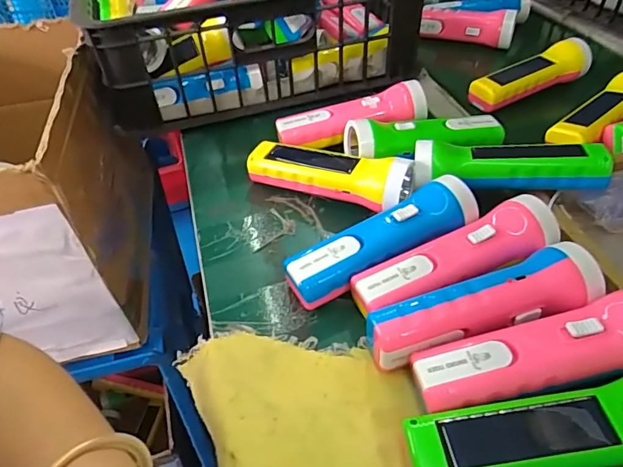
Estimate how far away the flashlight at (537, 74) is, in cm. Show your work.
Endpoints: (470, 103), (590, 48)
Real span ≈ 16.7 cm
Apparent span = sqrt((590 - 470)^2 + (103 - 48)^2) = 132 px
Focal length ≈ 470 px
Distance = focal length * real span / apparent span = 470 * 16.7 / 132 = 59.5 cm
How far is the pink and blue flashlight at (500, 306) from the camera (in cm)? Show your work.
Endpoints: (370, 340), (599, 265)
Real span ≈ 16.9 cm
Apparent span = sqrt((599 - 370)^2 + (340 - 265)^2) = 241 px
Distance = focal length * real span / apparent span = 470 * 16.9 / 241 = 33.0 cm
